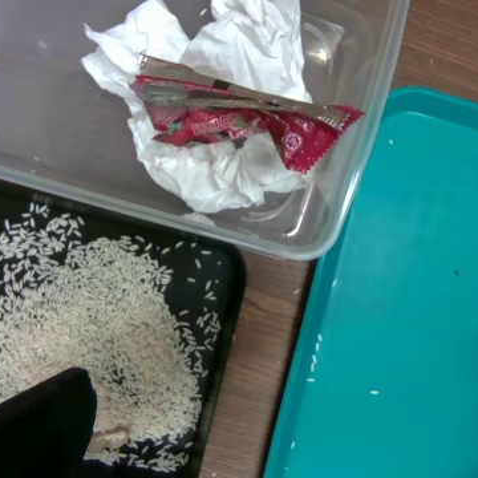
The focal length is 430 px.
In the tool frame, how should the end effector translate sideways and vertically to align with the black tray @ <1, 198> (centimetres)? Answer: 20.7 centimetres to the left, 3.2 centimetres down.
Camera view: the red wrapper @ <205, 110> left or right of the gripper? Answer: Left.
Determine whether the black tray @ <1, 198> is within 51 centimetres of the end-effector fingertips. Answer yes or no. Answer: Yes.
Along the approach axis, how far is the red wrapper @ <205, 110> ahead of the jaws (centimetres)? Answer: 18.9 centimetres.
